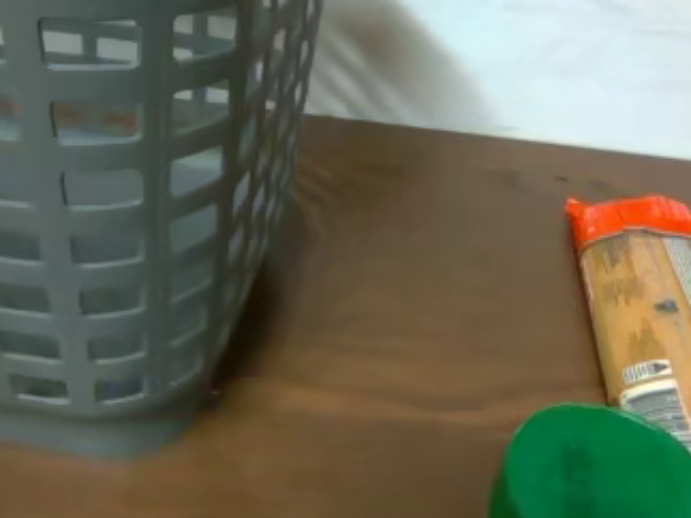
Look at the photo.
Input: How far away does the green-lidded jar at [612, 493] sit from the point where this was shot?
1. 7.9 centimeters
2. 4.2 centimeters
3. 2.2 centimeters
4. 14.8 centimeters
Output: 4
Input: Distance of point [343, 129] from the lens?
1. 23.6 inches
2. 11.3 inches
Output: 1
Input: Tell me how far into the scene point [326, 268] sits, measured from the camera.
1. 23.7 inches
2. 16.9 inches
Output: 2
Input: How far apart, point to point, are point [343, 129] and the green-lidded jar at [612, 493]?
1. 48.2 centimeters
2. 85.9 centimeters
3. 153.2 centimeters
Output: 1
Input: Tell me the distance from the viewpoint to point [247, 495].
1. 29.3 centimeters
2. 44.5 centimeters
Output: 1
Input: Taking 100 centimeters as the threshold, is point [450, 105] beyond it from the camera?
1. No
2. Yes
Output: 1
